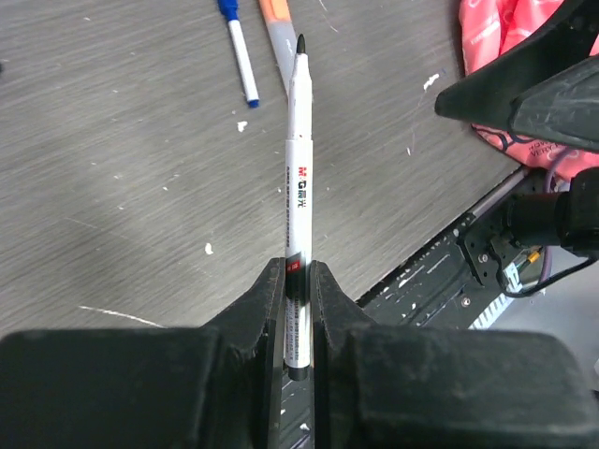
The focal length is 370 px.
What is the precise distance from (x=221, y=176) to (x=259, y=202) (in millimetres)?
39

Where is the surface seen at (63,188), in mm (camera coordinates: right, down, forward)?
(-162, -26, 249)

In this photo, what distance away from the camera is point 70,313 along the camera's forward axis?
0.248 m

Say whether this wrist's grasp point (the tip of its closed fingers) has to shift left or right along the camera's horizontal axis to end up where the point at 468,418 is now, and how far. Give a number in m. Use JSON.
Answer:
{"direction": "right", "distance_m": 0.016}

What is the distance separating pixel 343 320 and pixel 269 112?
0.267m

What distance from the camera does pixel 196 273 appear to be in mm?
287

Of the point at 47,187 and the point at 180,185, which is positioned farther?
the point at 180,185

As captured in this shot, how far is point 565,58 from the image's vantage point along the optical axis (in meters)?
0.199

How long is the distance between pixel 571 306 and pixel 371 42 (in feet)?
1.492

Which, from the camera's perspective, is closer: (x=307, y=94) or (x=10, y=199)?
(x=307, y=94)

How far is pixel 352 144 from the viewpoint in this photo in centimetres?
35.9

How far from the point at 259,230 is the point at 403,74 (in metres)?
0.237

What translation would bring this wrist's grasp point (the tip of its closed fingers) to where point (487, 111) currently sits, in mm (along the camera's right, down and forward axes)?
(109, -82, 58)

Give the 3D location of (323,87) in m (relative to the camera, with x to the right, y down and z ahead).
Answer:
(0.022, -0.131, 0.347)

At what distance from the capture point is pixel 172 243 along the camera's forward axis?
0.918ft

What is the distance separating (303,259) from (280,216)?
185 mm

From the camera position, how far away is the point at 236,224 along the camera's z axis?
0.303m

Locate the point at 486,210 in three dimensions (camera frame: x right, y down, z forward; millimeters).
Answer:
(227, -20, 444)

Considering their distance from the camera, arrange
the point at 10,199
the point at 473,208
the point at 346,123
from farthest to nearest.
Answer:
1. the point at 473,208
2. the point at 346,123
3. the point at 10,199

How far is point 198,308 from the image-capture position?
28.7 centimetres

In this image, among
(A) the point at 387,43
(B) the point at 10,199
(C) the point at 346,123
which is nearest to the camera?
(B) the point at 10,199

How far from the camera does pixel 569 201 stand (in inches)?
14.46

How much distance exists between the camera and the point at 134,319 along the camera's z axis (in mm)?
266

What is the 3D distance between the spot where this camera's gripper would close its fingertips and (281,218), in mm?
175

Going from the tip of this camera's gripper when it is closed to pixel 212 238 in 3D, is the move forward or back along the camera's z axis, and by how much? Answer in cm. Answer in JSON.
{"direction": "forward", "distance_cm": 14.5}

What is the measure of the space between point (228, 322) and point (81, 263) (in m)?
0.216
